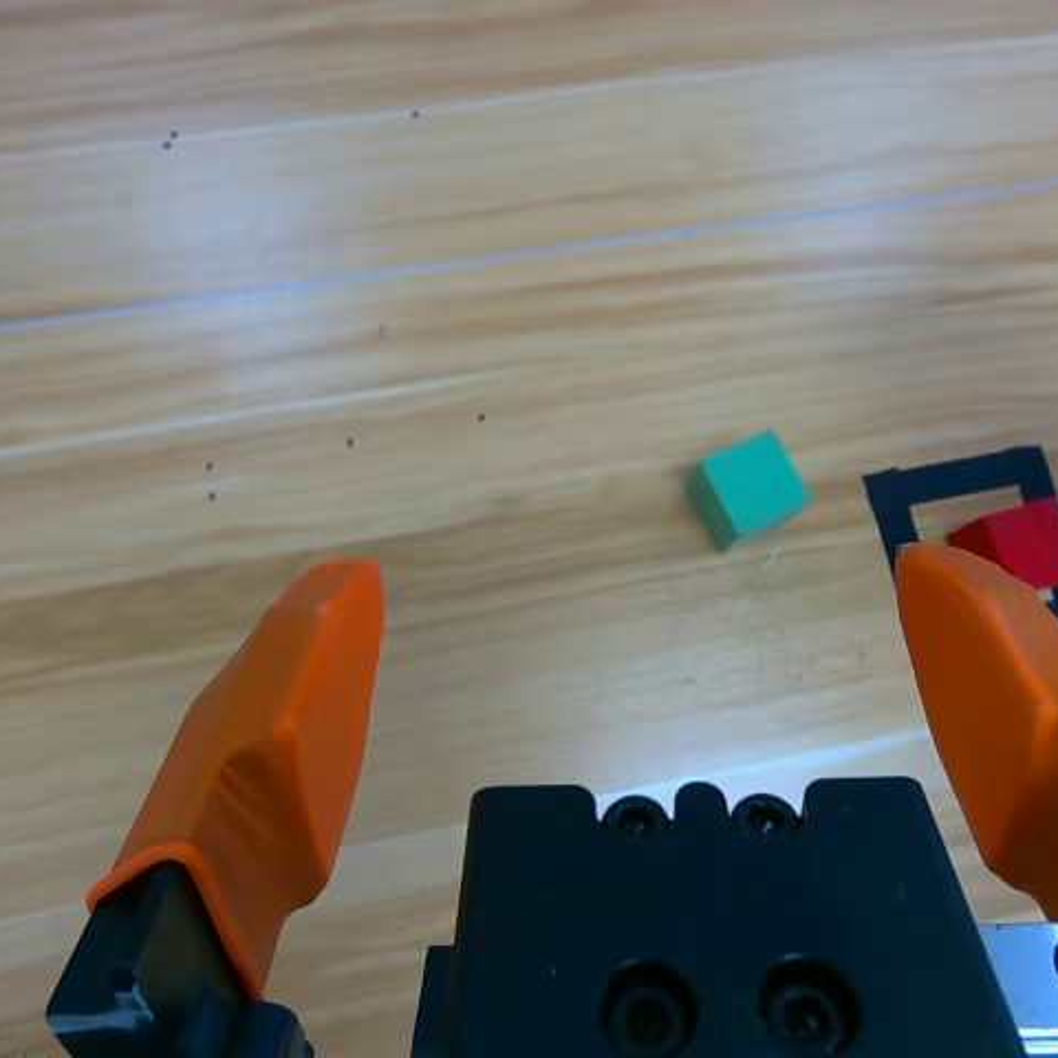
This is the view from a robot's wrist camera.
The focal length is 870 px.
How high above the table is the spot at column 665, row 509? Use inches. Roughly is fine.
0 inches
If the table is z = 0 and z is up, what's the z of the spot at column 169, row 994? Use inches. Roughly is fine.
13 inches
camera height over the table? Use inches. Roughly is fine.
17 inches
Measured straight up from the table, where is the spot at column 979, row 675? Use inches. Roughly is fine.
12 inches
